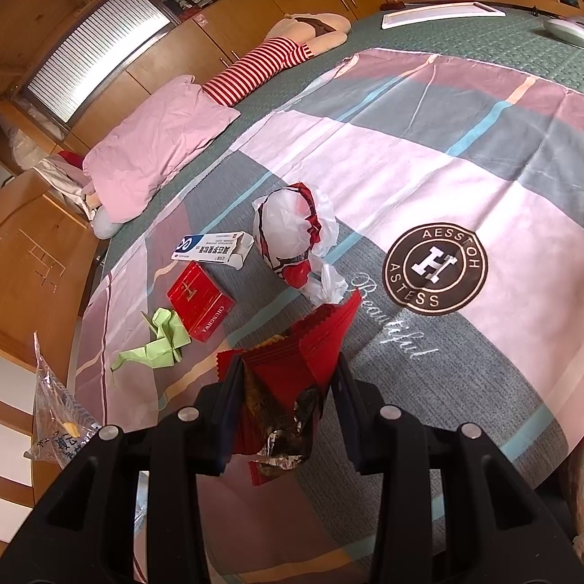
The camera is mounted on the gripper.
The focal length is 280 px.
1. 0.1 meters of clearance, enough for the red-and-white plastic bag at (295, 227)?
Yep.
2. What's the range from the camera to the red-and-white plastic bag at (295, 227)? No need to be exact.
21 centimeters.
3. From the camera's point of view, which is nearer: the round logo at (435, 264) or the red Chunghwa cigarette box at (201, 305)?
The round logo.
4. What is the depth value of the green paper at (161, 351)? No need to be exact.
26 centimeters.
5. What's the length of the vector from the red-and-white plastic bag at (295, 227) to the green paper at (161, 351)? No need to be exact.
18 centimeters.
